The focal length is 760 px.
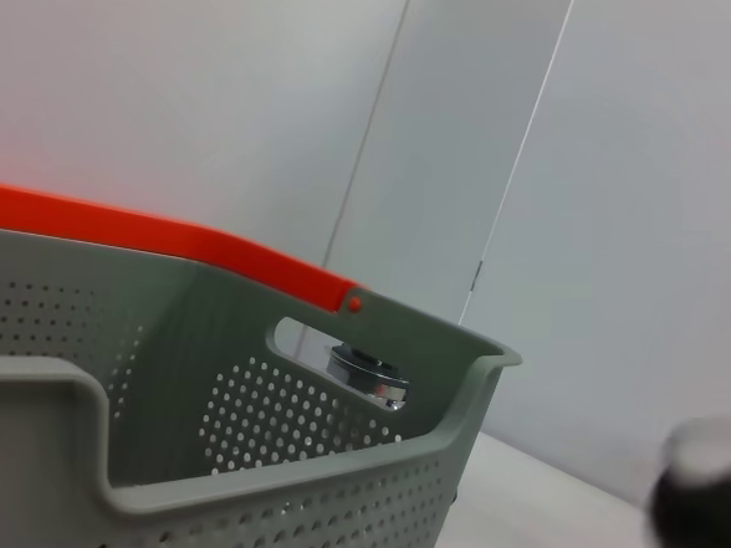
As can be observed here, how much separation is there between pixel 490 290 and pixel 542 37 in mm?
322

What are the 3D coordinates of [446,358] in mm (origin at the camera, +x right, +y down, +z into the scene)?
(46, 48, 426)

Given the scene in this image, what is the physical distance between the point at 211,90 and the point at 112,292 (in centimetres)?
15.3

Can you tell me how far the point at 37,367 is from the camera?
6.31 inches

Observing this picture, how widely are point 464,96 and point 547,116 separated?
21.3 cm

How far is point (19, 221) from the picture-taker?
1.361 ft

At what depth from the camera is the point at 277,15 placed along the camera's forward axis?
54.6 centimetres

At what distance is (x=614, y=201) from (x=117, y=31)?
668 mm

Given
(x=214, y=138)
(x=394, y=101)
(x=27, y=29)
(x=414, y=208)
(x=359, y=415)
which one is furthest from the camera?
(x=414, y=208)

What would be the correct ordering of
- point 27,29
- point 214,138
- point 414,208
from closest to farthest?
point 27,29, point 214,138, point 414,208

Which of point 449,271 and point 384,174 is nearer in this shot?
point 384,174

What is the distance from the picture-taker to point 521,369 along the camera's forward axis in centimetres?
97.5

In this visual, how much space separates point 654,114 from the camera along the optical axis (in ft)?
3.025

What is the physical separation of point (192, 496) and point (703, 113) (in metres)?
0.851

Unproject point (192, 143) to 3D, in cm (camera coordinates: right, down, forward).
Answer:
(-11.8, -8.9, 51.5)

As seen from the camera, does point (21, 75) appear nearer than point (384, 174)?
Yes

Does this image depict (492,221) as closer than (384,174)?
No

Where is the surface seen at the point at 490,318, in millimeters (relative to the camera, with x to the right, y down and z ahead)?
(165, 59, 1004)

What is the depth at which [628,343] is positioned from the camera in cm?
91.1

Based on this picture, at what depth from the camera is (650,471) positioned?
0.885 meters

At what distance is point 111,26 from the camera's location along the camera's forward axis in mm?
439

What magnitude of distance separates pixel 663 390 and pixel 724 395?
63 mm

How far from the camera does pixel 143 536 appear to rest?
8.05 inches
